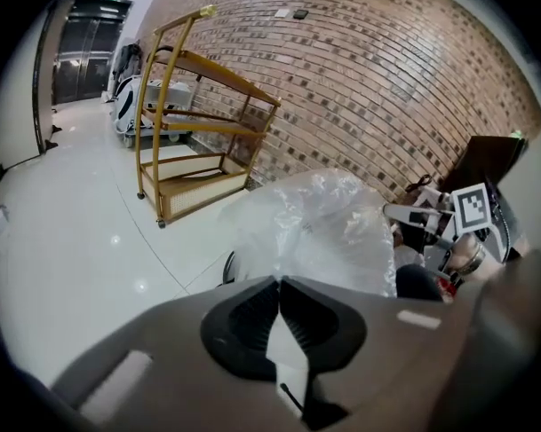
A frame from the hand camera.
(1) Looking from the camera, how much further away is the point at (202, 137) than the point at (312, 110)? A rough figure will do.
Solution: About 419 millimeters.
(2) Seen from the camera, which is farther off, the point at (253, 187) or the point at (168, 264)?
Solution: The point at (253, 187) is further.
(3) Quick one: depth of the point at (203, 211)? A rough figure will do.
Solution: Looks like 713 millimeters.
(4) The point at (254, 95) closer than 300 millimeters to the lens? True or false?
Solution: False
(5) The point at (386, 208) — depth? A rough figure will do.
Solution: About 197 millimeters.
(6) Not the pixel distance, the real one: how far is the point at (312, 110) from the point at (168, 264)? A rough figure will do.
Solution: About 1055 millimeters.
(7) How far does the point at (203, 211) sit from the point at (202, 137)? A rough figure will do.
Solution: Roughly 816 millimeters.
(8) How far is the point at (254, 95) to the point at (253, 187)? A rough figure will do.
Solution: Around 627 millimeters, point to point.
